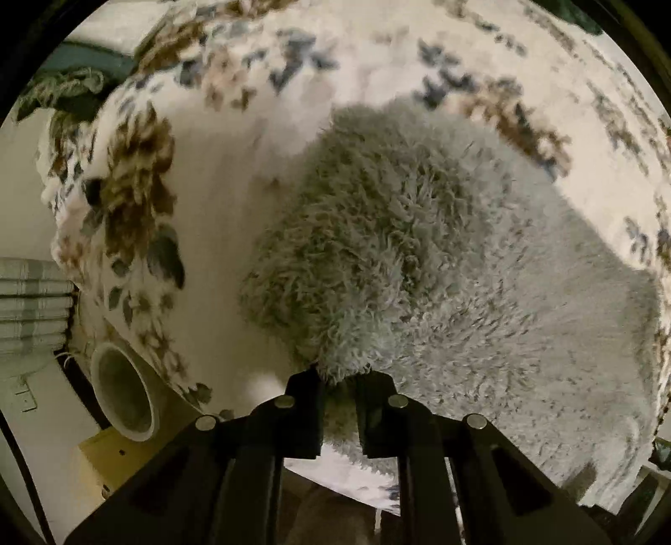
Work out whether the surface at (453,346) or the surface at (186,346) is the more distant one. Reply in plain English. Answer: In this photo, of the surface at (453,346) and the surface at (186,346), the more distant one is the surface at (186,346).
Please verify whether the lens is less than 0.1 meters from the surface at (244,361). Answer: no
Let me know the depth of the surface at (157,240). Reply in plain English. Answer: From the lens, the surface at (157,240) is about 0.162 meters away.
So how far away from us is the surface at (478,89) in this picture? Reply in plain English. Answer: The z-distance from the camera to the surface at (478,89) is 0.142 meters.
depth from camera for the surface at (245,399)
Reply in plain English. Answer: From the viewpoint of this photo, the surface at (245,399) is 0.158 meters away.
How much distance lies between the surface at (178,259) and the surface at (244,361), point to point? Reply in plain English. Answer: Between the surface at (178,259) and the surface at (244,361), the distance is 0.087 meters.
